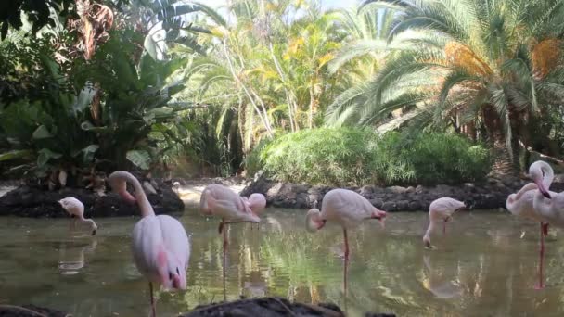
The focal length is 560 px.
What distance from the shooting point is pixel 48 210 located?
1065cm

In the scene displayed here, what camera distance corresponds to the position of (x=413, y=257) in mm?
6461

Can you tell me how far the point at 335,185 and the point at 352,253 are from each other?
6.66 m

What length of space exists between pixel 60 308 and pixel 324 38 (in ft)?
49.9

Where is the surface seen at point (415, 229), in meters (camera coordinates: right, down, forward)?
(2.15, 1.15, 9.09)

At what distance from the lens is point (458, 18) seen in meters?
13.6

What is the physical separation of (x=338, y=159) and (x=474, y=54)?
4.13 metres

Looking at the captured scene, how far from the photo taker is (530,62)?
12.4 m

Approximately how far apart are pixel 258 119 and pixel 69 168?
1071 centimetres

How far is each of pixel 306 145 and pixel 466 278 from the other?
841 cm

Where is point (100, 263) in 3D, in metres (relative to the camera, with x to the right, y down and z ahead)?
(-1.94, 1.13, 6.02)

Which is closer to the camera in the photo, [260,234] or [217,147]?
[260,234]

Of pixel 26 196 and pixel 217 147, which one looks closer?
pixel 26 196

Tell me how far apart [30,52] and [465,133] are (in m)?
14.3

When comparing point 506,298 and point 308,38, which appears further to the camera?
point 308,38

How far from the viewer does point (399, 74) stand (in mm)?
13055

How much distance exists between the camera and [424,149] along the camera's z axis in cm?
1313

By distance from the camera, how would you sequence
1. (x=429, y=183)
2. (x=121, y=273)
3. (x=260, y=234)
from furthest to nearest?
(x=429, y=183) > (x=260, y=234) > (x=121, y=273)

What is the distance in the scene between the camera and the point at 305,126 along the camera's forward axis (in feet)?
63.2

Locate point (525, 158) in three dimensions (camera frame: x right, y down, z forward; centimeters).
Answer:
(653, -1, 1507)

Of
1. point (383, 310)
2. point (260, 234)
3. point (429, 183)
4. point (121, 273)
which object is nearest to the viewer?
point (383, 310)

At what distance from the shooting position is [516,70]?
12.0 metres

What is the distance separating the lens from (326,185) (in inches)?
520
